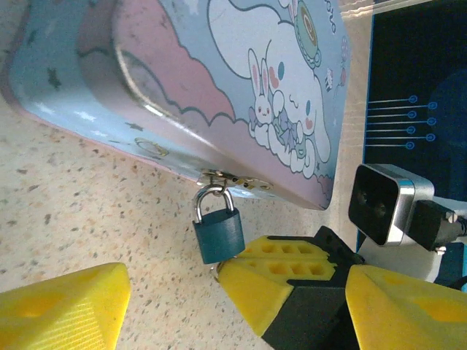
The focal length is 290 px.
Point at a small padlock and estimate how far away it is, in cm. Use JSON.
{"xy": [220, 232], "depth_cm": 14.4}
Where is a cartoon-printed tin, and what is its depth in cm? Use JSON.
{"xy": [203, 89], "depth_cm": 8.6}
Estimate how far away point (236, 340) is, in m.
0.244
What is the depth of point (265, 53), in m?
0.114
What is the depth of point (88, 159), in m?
0.130
